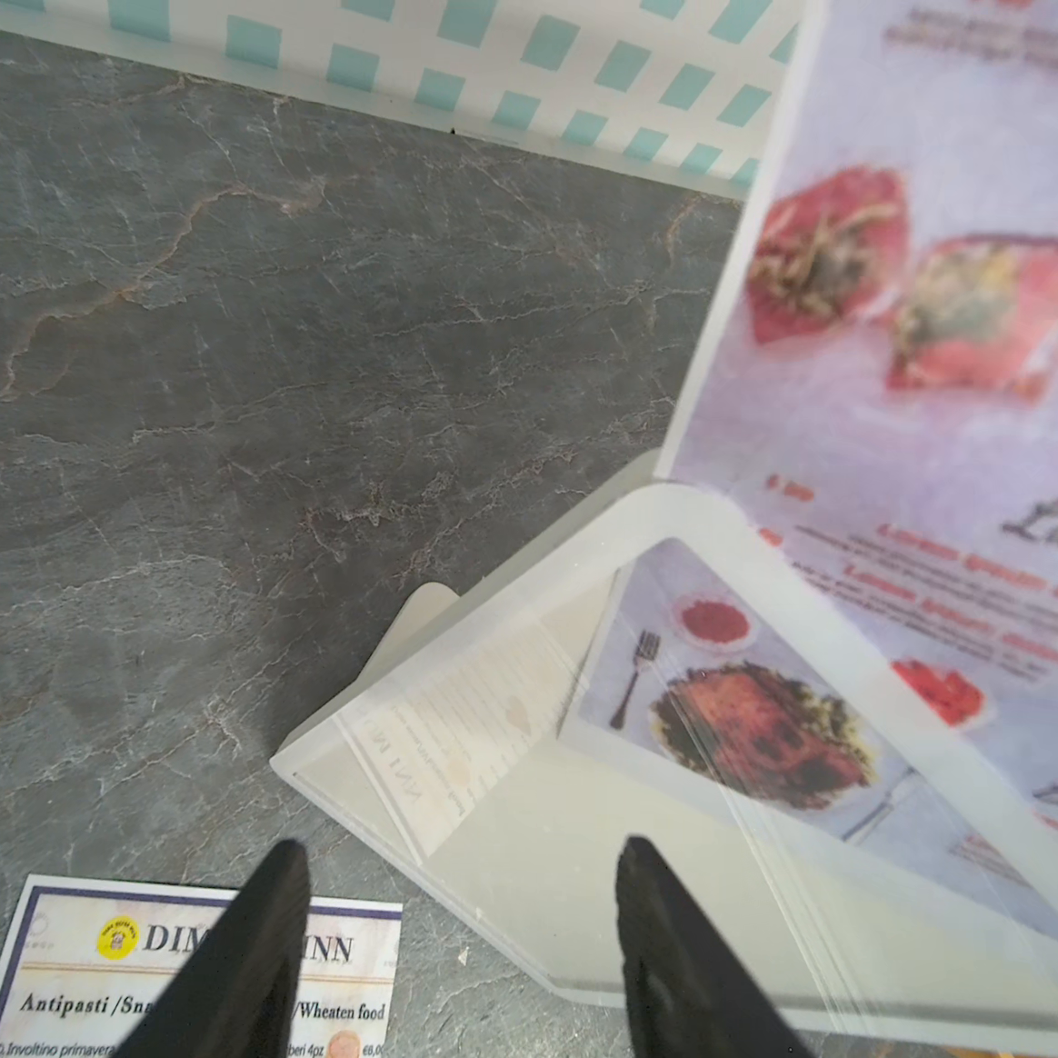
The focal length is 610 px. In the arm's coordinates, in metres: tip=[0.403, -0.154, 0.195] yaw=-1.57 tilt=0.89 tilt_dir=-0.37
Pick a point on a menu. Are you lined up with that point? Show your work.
Menu: at (1004, 395)
Spot straight below the gripper: (277, 805)
Offset right in the picture ≈ 0.058 m
Offset up in the picture ≈ 0.061 m
Picture right, in the arm's axes = (cos(yaw), sin(yaw)) = (cos(-1.57), sin(-1.57)) = (0.001, -1.000)
Picture up, in the arm's axes = (-sin(yaw), cos(yaw)) = (1.000, 0.001)
Move = offset right × picture right + offset up × picture up = 0.058 × (0.001, -1.000) + 0.061 × (1.000, 0.001) = (0.061, -0.058) m
Goal = tip + move = (0.403, -0.154) + (0.061, -0.058) = (0.464, -0.212) m
Length of the move = √(0.061² + (-0.058)²) = 0.084 m
Lined up (within 0.02 m)? 0.084 ≥ 0.02, so no
